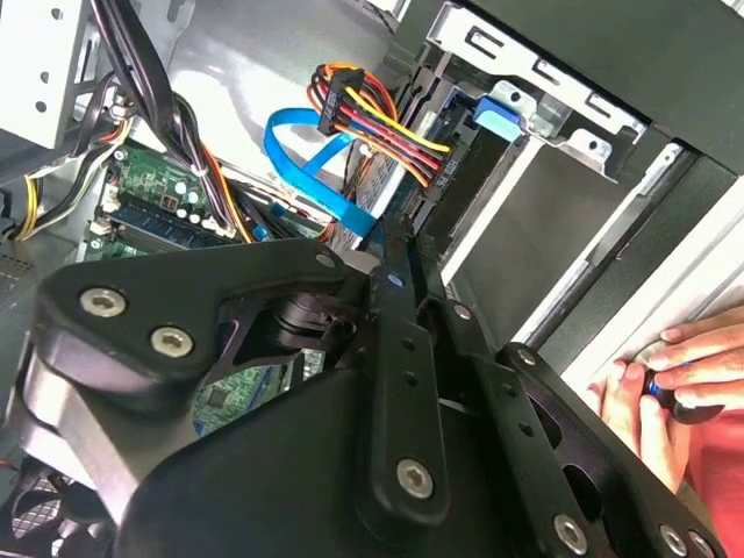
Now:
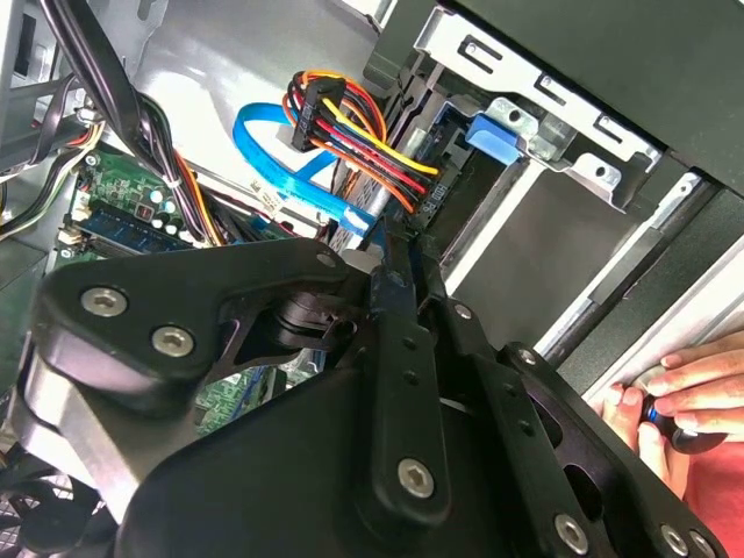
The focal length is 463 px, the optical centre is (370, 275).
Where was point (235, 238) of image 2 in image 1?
[256, 224]
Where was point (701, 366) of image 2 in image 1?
[701, 342]
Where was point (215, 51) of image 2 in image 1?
[234, 51]
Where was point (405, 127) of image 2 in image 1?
[416, 112]
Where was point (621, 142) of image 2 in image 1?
[610, 117]
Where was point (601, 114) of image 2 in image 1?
[591, 92]
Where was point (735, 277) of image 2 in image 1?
[729, 254]
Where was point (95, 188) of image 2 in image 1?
[123, 182]
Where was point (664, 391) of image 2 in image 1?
[665, 366]
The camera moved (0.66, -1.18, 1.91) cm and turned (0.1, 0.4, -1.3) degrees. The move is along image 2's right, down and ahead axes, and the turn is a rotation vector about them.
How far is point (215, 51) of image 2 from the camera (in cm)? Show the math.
Same point in image 1: (234, 51)
Lens distortion: small
With the camera's turn undone = (234, 51) rotated by (-0.1, -0.4, 1.3) degrees = (236, 48)
Disparity in x = 236 − 215 = 21 px
Pixels from centre = 236 − 370 = -134 px
Depth = (focal length × move right − pixels from centre × move ahead) ÷ disparity = (463 × 0.66 − (-134) × 1.91) ÷ 21 = (305.58 − (-255.94)) ÷ 21 = 561.52 ÷ 21 = 26.7 cm
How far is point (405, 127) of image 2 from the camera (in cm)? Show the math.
Same point in image 1: (416, 112)
Lens distortion: small
With the camera's turn undone = (416, 112) rotated by (-0.1, -0.4, 1.3) degrees = (416, 114)
Disparity in y = 114 − 127 = -13 px
Pixels from centre = 114 − 275 = -161 px
Depth = (focal length × move down − pixels from centre × move ahead) ÷ disparity = (463 × (-1.18) − (-161) × 1.91) ÷ (-13) = (-546.34 − (-307.51)) ÷ (-13) = -238.83 ÷ (-13) = 18.4 cm
